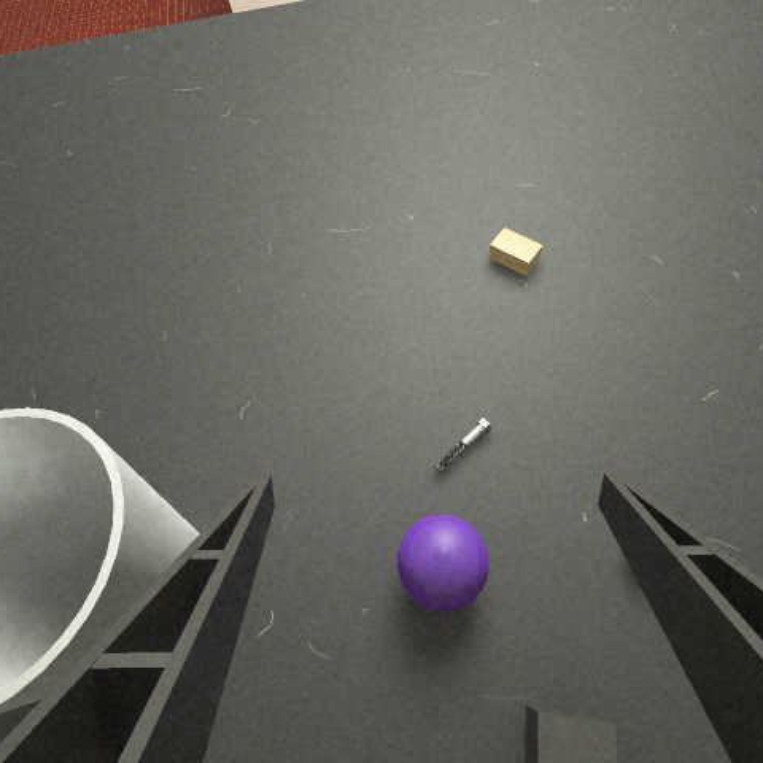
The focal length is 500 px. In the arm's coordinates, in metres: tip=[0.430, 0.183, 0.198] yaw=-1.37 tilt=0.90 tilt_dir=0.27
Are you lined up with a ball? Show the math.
Ball: at (442, 563)
Spot straight below the gripper: (436, 568)
Offset right in the image ≈ 0.002 m
Offset up in the image ≈ 0.002 m
Image right, in the arm's axes = (cos(yaw), sin(yaw)) = (cos(-1.37), sin(-1.37)) = (0.199, -0.980)
Image up, in the arm's axes = (-sin(yaw), cos(yaw)) = (0.980, 0.199)
Move = offset right × image right + offset up × image up = 0.002 × (0.199, -0.980) + 0.002 × (0.980, 0.199) = (0.002, -0.002) m
Target = tip + move = (0.430, 0.183) + (0.002, -0.002) = (0.432, 0.181) m
Distance to move = √(0.002² + (-0.002)²) = 0.003 m
Lined up (within 0.02 m)? 0.003 < 0.02, so yes
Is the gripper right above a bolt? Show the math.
Bolt: at (463, 444)
Spot straight below the gripper: (436, 568)
Offset right in the image ≈ 0.017 m
Offset up in the image ≈ 0.064 m
Image right, in the arm's axes = (cos(yaw), sin(yaw)) = (cos(-1.37), sin(-1.37)) = (0.199, -0.980)
Image up, in the arm's axes = (-sin(yaw), cos(yaw)) = (0.980, 0.199)
Move = offset right × image right + offset up × image up = 0.017 × (0.199, -0.980) + 0.064 × (0.980, 0.199) = (0.066, -0.004) m
Target = tip + move = (0.430, 0.183) + (0.066, -0.004) = (0.496, 0.179) m
Distance to move = √(0.066² + (-0.004)²) = 0.066 m
Lined up (within 0.02 m)? 0.066 ≥ 0.02, so no
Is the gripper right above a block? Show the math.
Block: at (568, 738)
Spot straight below the gripper: (436, 568)
Offset right in the image ≈ 0.046 m
Offset up in the image ≈ -0.057 m
Image right, in the arm's axes = (cos(yaw), sin(yaw)) = (cos(-1.37), sin(-1.37)) = (0.199, -0.980)
Image up, in the arm's axes = (-sin(yaw), cos(yaw)) = (0.980, 0.199)
Move = offset right × image right + offset up × image up = 0.046 × (0.199, -0.980) + (-0.057) × (0.980, 0.199) = (-0.047, -0.056) m
Target = tip + move = (0.430, 0.183) + (-0.047, -0.056) = (0.383, 0.127) m
Distance to move = √((-0.047)² + (-0.056)²) = 0.073 m
Lined up (within 0.02 m)? 0.073 ≥ 0.02, so no
